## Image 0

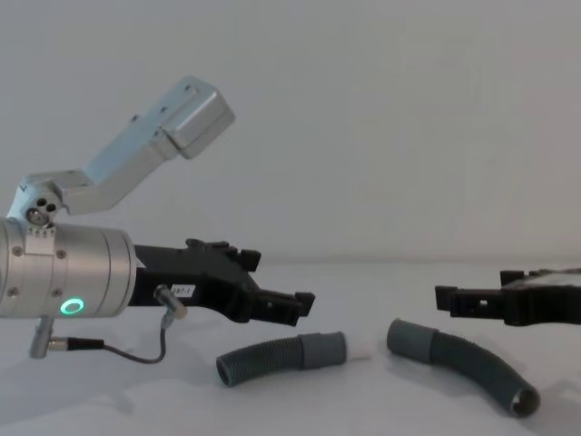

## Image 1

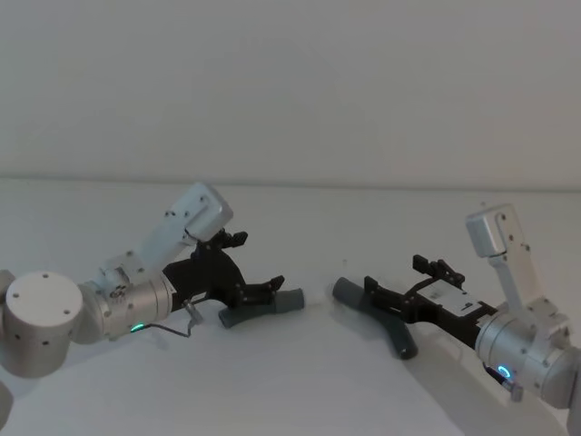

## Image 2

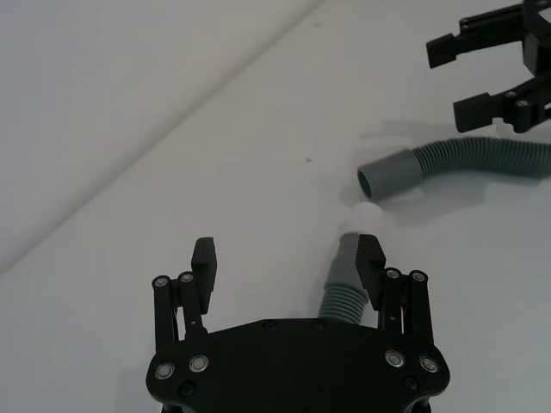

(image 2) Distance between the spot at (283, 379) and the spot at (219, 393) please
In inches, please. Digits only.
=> 0.7
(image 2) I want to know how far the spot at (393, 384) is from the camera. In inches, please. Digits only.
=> 3.5
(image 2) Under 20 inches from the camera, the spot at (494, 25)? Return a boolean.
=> True
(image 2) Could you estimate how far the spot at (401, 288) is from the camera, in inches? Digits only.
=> 5.1
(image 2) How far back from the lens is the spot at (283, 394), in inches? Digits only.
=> 3.4
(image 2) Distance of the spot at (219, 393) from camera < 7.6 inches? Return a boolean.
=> True
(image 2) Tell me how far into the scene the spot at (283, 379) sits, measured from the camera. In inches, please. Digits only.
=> 3.5
